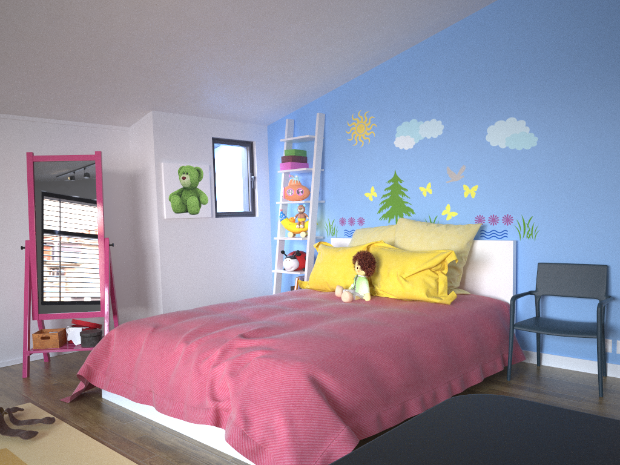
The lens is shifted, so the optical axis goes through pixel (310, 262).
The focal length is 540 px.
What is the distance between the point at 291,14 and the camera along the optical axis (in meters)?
3.15

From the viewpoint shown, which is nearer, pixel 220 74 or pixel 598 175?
pixel 598 175

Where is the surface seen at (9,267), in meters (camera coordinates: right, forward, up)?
(-2.12, 3.79, -0.04)

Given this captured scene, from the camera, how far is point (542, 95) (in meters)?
3.34

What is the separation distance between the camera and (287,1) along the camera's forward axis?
301cm

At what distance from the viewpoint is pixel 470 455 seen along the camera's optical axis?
59 cm

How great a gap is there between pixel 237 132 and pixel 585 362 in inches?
129

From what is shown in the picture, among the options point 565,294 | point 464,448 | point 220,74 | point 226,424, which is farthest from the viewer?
point 220,74

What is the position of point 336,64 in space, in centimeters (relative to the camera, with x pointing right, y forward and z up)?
(20, 397, 146)

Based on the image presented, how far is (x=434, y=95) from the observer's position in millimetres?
3836

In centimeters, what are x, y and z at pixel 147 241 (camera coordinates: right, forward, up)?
(-132, 436, 16)

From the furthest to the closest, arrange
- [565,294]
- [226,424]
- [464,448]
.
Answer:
[565,294] → [226,424] → [464,448]

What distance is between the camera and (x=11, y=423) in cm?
260

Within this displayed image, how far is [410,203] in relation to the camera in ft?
13.3

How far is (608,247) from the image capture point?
3.16 m

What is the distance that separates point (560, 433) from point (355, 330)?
193 centimetres

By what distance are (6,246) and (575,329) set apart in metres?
3.73

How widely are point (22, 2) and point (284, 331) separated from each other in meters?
2.02

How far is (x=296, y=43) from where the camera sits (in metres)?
3.53

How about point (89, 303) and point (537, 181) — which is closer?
point (537, 181)

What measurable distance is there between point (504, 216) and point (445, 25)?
4.52ft

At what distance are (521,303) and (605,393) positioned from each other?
80cm

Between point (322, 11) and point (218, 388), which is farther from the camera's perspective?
point (322, 11)
